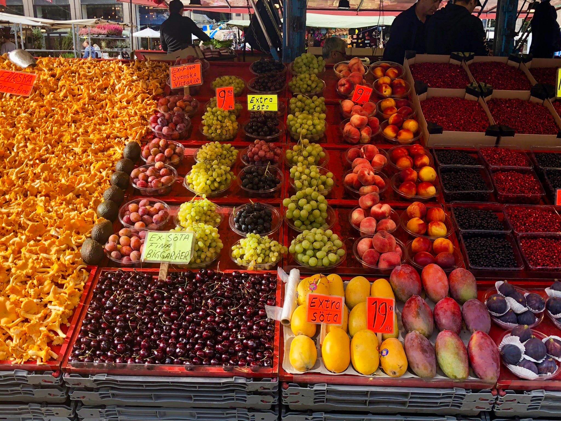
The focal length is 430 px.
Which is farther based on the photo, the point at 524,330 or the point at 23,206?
the point at 23,206

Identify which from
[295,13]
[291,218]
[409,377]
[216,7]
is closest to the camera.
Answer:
[409,377]

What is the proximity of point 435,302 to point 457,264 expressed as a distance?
11.9 inches

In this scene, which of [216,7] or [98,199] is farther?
[216,7]

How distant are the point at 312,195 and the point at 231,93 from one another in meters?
1.19

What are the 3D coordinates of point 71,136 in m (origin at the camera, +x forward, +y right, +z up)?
(3.20, -1.57, 0.56)

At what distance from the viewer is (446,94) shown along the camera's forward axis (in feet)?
11.4

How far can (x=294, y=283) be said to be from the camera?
2.08 meters

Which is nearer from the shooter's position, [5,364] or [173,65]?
[5,364]

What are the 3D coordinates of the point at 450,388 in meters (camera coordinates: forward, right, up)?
(1.78, 0.71, -0.74)

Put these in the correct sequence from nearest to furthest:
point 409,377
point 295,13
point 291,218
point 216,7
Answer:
point 409,377 < point 291,218 < point 295,13 < point 216,7

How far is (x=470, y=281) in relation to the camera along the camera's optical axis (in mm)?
2113

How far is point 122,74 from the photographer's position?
3873mm

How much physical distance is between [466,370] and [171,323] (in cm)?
129

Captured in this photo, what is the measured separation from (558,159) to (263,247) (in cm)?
218

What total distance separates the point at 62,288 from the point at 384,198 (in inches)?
78.1

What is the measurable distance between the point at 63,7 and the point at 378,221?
12.1 meters

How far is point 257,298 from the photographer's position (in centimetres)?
208

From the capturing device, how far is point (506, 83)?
355 cm

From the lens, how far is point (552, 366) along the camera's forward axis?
177 cm

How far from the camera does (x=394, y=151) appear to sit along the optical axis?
3033mm

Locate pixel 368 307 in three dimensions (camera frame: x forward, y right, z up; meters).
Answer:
(1.84, 0.38, -0.42)

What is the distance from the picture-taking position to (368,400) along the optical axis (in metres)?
1.82
